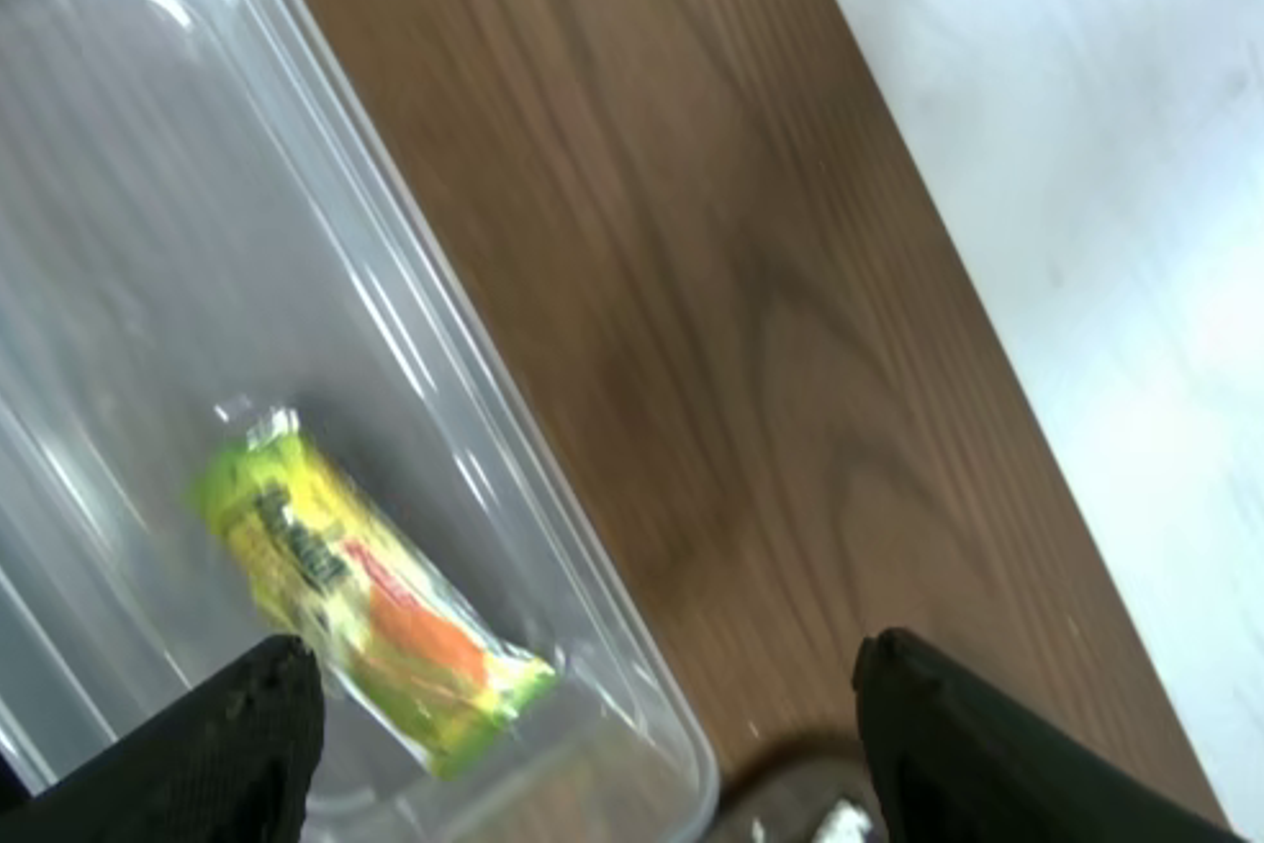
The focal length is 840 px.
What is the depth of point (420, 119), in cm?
30.6
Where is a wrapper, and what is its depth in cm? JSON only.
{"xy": [350, 589], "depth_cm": 26.8}
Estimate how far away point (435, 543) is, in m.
0.303
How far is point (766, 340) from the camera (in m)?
0.351
